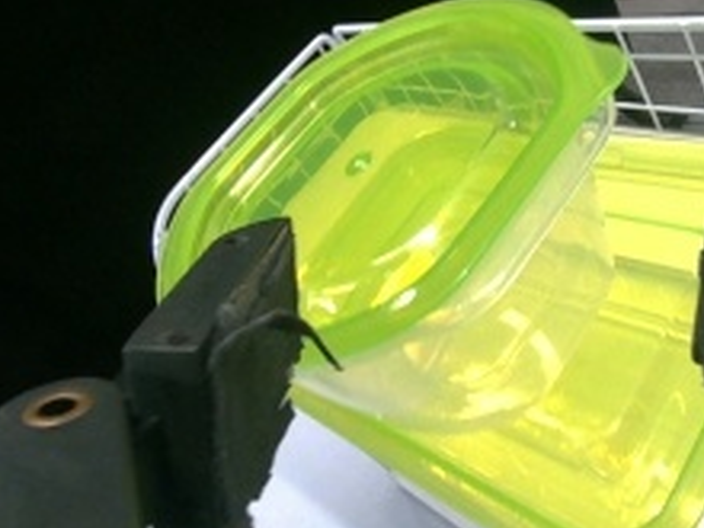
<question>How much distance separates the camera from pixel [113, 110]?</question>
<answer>Approx. 120 cm</answer>
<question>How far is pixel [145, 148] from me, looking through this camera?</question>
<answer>Approx. 125 cm</answer>
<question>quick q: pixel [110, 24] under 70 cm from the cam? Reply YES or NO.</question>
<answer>NO</answer>
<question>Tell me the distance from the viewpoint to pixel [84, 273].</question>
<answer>Approx. 126 cm</answer>
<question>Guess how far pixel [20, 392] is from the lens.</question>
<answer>Approx. 124 cm</answer>
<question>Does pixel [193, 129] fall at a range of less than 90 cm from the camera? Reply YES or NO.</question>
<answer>NO</answer>
